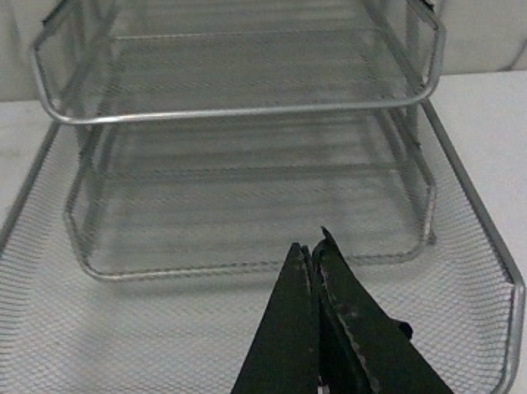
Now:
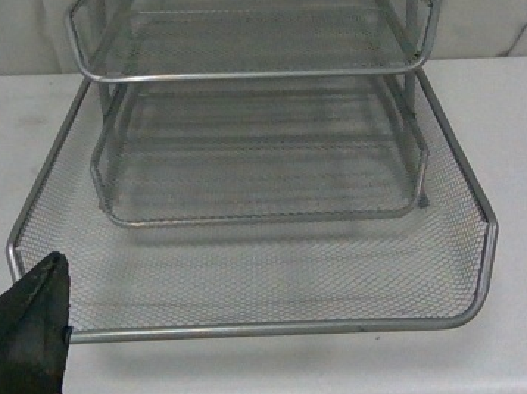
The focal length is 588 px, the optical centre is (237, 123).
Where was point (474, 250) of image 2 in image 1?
[499, 315]
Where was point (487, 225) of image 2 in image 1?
[513, 287]
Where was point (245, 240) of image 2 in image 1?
[237, 287]
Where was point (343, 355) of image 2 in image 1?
out of view
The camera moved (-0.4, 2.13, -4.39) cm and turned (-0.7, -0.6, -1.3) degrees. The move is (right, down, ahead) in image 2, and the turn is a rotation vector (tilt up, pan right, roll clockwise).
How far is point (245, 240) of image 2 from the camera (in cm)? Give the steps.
Same point in image 1: (237, 287)
Lens distortion: small
With the camera's turn undone = (237, 287) rotated by (0.7, 0.6, 1.3) degrees = (240, 279)
Disparity in y = 279 - 240 = 39 px
Pixels from centre = 279 - 123 = 156 px
Depth = (focal length · move down - pixels from centre · move ahead) / disparity = (588 · 2.13 - 156 · (-4.39)) / 39 = (1252.44 - (-684.84)) / 39 = 1937.28 / 39 = 49.7 cm
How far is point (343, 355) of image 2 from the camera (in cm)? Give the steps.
Same point in image 1: out of view, so can't triangulate
Estimated depth ≈ 39.6 cm
